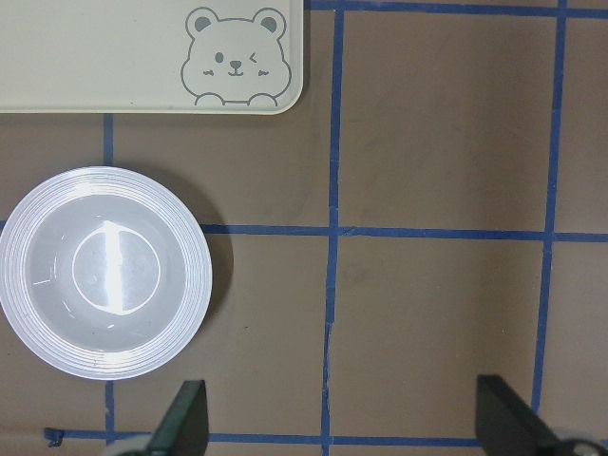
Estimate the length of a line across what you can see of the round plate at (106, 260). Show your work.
Physical size: about 22.4 cm
Edges: (105, 167), (105, 379)
Size in pixels = 379 - 167 = 212 px
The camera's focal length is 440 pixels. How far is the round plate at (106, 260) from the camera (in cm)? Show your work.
Distance = focal length * physical size / size in pixels = 440 * 22.4 / 212 = 46.5 cm
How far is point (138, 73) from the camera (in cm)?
46.9
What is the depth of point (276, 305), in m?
0.496
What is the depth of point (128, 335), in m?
0.481
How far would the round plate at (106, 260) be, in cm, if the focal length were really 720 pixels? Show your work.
Distance = focal length * physical size / size in pixels = 720 * 22.4 / 212 = 76.1 cm
